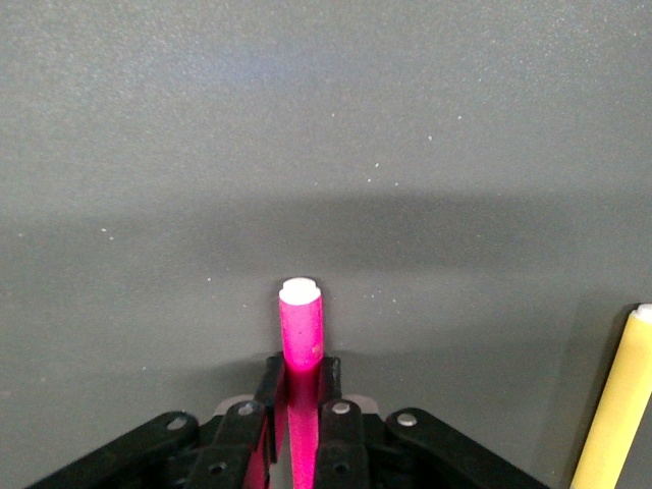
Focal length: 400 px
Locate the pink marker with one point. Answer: (301, 326)
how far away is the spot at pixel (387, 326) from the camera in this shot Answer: 163 mm
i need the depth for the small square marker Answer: I can't tell, because I don't see any small square marker.
